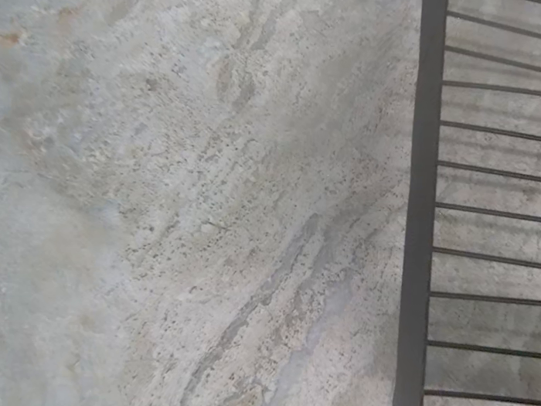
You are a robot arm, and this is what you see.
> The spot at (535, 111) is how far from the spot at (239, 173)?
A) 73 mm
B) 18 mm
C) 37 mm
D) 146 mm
D) 146 mm
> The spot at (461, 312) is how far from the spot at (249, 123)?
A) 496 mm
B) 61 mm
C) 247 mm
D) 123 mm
D) 123 mm
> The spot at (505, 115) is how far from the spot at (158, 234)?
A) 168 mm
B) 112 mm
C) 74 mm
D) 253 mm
A) 168 mm
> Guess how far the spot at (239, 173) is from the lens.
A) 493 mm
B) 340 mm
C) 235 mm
C) 235 mm
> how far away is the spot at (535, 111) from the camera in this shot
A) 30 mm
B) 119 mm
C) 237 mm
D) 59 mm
C) 237 mm
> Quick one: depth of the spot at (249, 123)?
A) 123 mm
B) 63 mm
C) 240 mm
C) 240 mm
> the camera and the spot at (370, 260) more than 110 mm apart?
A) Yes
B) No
A) Yes
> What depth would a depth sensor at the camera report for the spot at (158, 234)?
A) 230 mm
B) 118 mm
A) 230 mm
